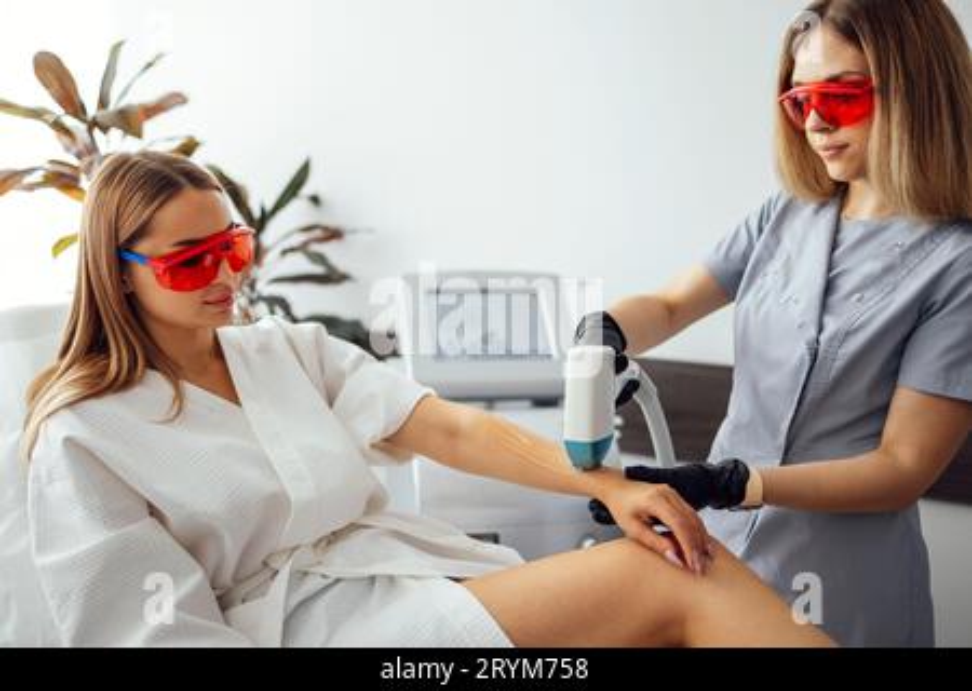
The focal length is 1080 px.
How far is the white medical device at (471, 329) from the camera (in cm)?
220.9
